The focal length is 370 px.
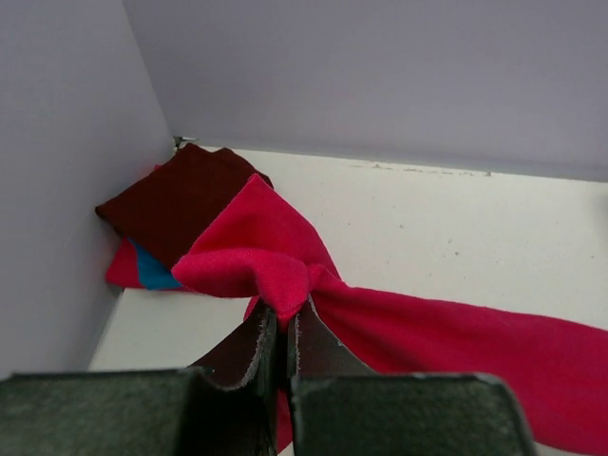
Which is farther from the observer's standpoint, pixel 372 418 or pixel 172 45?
pixel 172 45

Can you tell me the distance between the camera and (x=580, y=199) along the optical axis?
73.5cm

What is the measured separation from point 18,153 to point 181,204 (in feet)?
0.759

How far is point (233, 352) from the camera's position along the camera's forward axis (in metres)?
0.083

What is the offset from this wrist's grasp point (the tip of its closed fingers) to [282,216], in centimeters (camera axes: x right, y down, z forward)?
(-0.3, -3.1, 0.4)

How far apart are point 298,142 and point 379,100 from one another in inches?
7.83

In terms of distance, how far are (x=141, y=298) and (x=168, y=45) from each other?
1.455 feet

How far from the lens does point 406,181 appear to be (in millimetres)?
756

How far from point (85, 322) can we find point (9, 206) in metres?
0.230

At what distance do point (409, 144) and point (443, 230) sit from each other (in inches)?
7.93

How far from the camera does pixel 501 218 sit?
27.83 inches

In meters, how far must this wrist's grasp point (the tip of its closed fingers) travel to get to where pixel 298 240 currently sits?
0.021

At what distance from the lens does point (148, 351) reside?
56.6 centimetres

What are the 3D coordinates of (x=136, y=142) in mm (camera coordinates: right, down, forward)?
(-324, -166, 686)

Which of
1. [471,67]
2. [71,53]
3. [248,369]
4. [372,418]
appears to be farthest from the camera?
[471,67]

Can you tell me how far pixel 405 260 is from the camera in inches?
25.84

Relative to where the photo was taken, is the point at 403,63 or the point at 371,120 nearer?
the point at 403,63

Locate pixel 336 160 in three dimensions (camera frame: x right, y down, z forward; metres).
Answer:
(0.056, -0.151, 0.786)

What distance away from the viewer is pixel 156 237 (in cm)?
57.9

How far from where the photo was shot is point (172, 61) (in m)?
0.672

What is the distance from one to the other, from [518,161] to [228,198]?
0.604m

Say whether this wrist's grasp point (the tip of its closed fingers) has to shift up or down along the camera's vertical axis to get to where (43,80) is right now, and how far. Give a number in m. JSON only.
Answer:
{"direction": "up", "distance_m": 0.213}

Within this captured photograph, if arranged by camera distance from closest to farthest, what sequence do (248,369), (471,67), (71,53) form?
(248,369) → (71,53) → (471,67)

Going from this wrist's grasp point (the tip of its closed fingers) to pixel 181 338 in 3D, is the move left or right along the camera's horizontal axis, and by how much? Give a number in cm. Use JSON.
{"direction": "left", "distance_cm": 19.2}

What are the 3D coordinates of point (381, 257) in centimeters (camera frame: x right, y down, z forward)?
(12.7, 4.7, 65.9)

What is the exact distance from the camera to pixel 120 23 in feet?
1.971

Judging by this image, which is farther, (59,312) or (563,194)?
(563,194)
